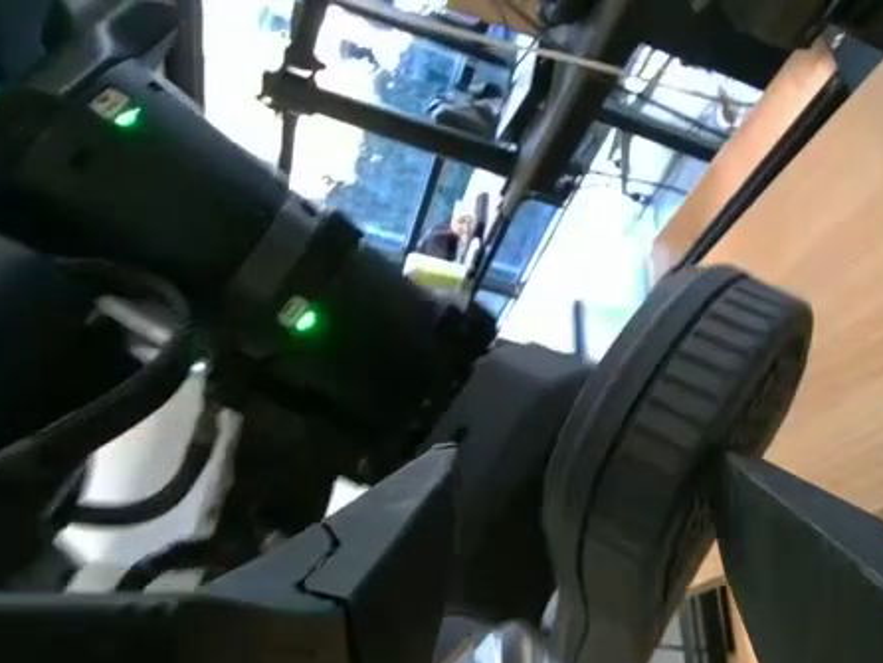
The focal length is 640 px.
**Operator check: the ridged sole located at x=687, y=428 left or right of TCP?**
right

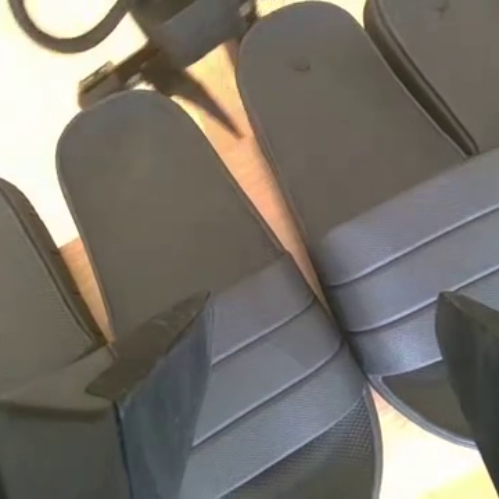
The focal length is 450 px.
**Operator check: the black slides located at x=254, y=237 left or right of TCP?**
left

